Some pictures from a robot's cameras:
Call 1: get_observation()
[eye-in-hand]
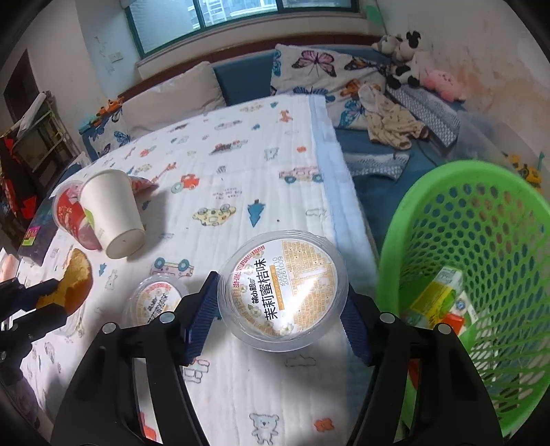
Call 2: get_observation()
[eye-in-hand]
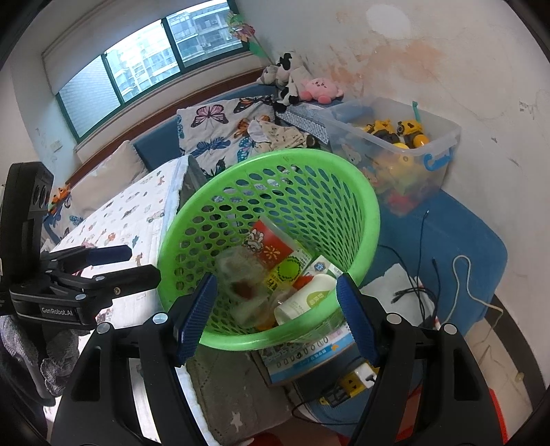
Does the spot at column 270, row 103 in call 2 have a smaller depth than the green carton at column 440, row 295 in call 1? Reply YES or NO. NO.
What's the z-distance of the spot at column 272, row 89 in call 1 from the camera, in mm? Around 922 millimeters.
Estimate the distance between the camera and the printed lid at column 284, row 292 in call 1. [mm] Around 102 millimeters.
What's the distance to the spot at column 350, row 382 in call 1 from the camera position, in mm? Around 101 millimeters.
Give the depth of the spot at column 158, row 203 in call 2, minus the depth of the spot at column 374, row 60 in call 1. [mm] -407 millimeters.
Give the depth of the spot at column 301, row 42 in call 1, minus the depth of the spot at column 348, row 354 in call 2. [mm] 633 millimeters.
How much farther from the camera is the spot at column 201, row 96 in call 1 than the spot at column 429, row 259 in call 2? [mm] 452 millimeters.
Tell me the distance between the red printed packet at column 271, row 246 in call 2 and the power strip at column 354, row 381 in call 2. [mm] Around 320 millimeters.
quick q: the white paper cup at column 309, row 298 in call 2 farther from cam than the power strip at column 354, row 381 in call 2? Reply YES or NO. NO.
